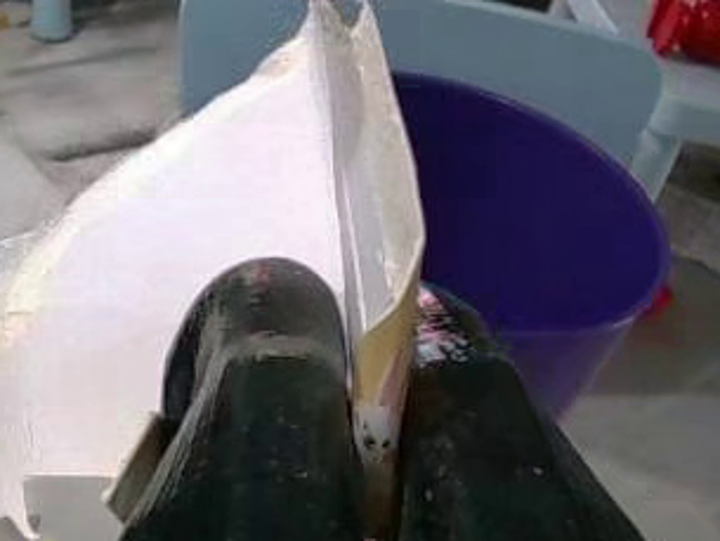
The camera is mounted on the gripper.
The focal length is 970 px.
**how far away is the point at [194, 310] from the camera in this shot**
9.3 centimeters

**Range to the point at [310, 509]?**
6.1 centimeters

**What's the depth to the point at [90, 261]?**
14.2 centimeters

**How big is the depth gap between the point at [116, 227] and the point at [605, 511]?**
7.5 centimeters

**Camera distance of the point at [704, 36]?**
114.8 centimeters

